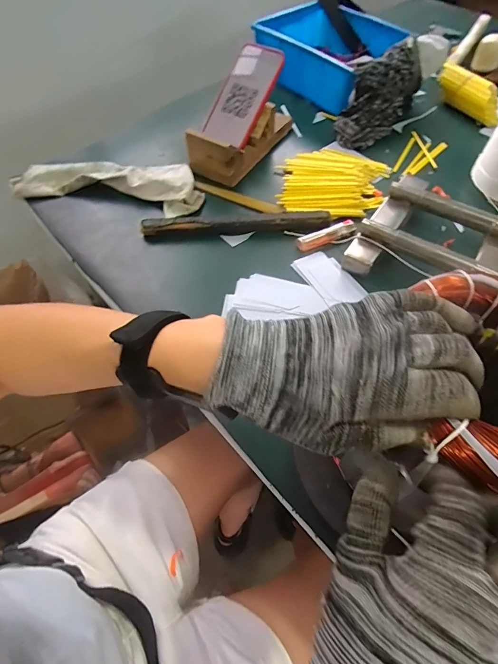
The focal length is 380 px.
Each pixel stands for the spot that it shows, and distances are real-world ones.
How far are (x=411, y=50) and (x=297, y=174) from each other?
0.986 feet

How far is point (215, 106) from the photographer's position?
1.970 feet

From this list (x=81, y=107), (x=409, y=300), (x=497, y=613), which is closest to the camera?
(x=497, y=613)

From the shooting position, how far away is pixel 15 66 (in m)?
1.03

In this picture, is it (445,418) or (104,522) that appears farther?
(104,522)

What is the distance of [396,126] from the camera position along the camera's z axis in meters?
0.66

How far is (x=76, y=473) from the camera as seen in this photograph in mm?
564

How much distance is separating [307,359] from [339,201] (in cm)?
41.0

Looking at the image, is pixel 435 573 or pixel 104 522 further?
pixel 104 522

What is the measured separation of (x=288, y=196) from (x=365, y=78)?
24.8 cm

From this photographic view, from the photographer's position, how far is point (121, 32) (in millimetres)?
1140

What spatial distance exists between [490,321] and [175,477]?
46.7 centimetres

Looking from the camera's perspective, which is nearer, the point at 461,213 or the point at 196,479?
the point at 461,213

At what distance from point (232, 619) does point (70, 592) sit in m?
0.20

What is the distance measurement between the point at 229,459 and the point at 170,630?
0.712 feet

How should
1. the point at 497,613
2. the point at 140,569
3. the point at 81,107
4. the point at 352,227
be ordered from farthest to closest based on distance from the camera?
the point at 81,107 > the point at 352,227 > the point at 140,569 > the point at 497,613

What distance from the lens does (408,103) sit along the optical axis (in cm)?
68.7

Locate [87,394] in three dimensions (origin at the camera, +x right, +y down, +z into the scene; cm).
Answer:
(-36.9, 14.4, 85.8)

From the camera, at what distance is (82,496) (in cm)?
52.9

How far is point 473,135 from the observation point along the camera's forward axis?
0.65 meters

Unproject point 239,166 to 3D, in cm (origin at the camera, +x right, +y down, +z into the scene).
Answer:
(-1.4, -25.2, 56.9)

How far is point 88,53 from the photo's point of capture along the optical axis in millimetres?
1141

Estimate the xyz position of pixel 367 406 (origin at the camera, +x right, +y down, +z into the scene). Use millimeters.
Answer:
(58, 36, 183)
